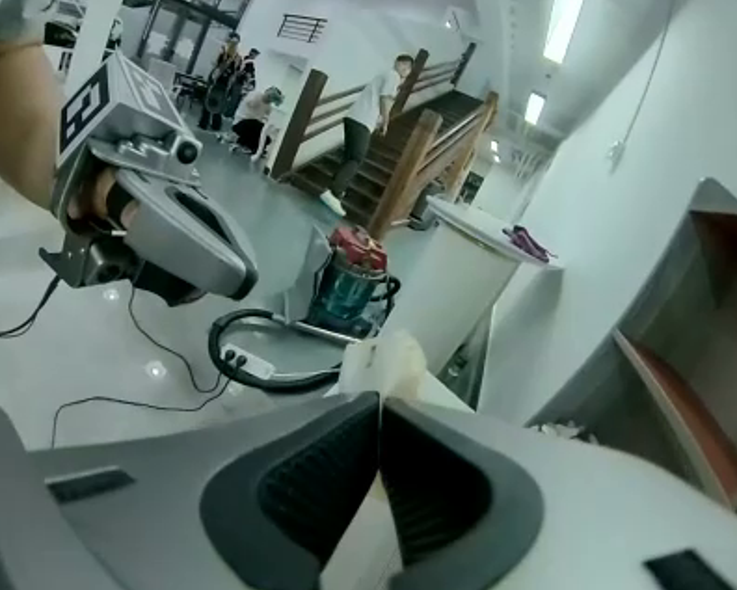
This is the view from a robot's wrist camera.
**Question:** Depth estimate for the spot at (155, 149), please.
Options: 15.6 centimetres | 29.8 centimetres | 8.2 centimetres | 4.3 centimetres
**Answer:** 15.6 centimetres

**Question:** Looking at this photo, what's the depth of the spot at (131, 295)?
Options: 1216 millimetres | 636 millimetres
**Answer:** 1216 millimetres

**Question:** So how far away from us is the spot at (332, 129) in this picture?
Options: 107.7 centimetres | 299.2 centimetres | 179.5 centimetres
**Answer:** 299.2 centimetres

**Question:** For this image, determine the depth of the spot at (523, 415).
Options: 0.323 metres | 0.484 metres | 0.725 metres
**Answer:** 0.725 metres

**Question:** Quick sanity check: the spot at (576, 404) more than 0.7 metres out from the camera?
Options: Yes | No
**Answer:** No

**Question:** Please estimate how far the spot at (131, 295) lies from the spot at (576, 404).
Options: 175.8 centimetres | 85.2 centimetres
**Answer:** 175.8 centimetres

